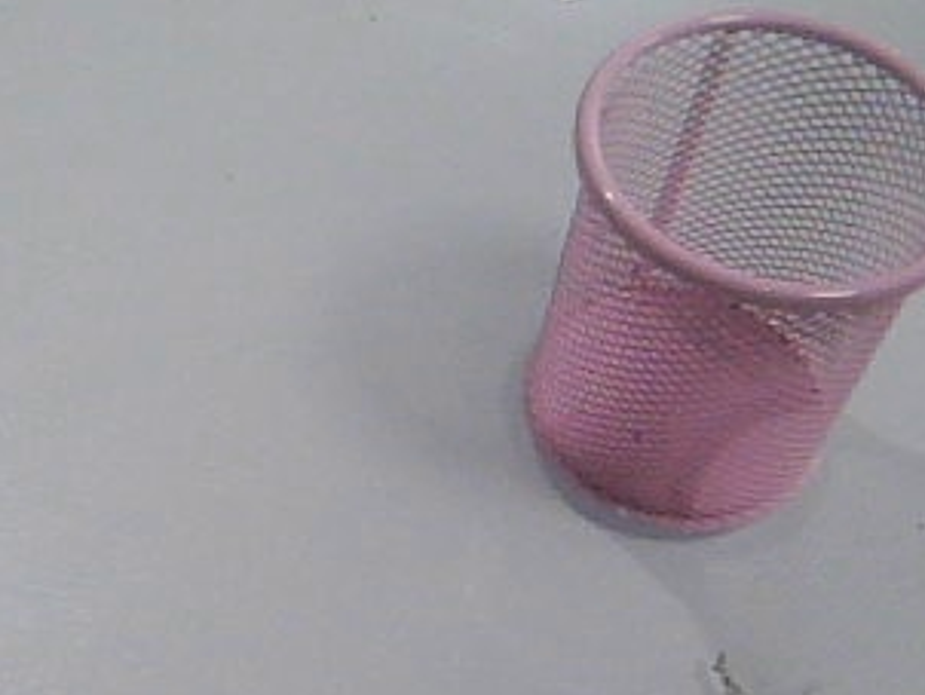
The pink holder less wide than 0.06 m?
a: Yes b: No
b

